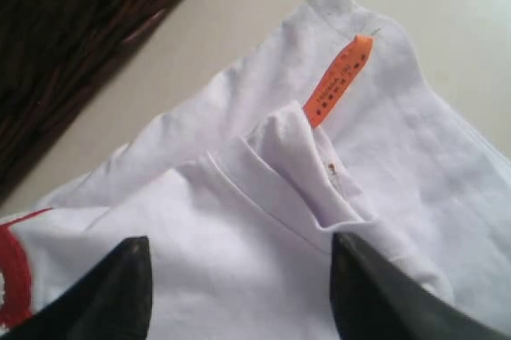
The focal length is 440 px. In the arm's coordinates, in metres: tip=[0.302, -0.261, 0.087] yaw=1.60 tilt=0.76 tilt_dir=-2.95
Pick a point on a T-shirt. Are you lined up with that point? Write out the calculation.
T-shirt: pixel (219, 257)
Going straight down, the gripper lands at: (267, 290)
Gap right in the image ≈ -0.021 m
Gap up in the image ≈ 0.014 m
Image right, in the arm's axes = (cos(yaw), sin(yaw)) = (cos(1.60), sin(1.60)) = (-0.029, 1.000)
Image up, in the arm's axes = (-sin(yaw), cos(yaw)) = (-1.000, -0.029)
Move = gap right × image right + gap up × image up = -0.021 × (-0.029, 1.000) + 0.014 × (-1.000, -0.029) = (-0.013, -0.021) m
Target = tip + move = (0.302, -0.261) + (-0.013, -0.021) = (0.289, -0.282) m
Length of the move = √((-0.013)² + (-0.021)²) = 0.025 m
Lined up (within 0.02 m)? 0.025 ≥ 0.02, so no
